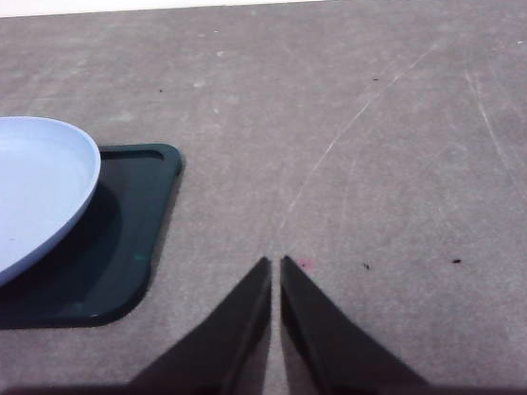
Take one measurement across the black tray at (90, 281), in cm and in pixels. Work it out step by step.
Real size ~ 15.2 cm
Edges: (31, 327), (179, 156)
Apparent size = sqrt((179 - 31)**2 + (327 - 156)**2) = 226 px
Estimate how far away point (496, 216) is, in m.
0.281
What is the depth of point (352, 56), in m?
0.495
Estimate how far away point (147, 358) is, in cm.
21.3
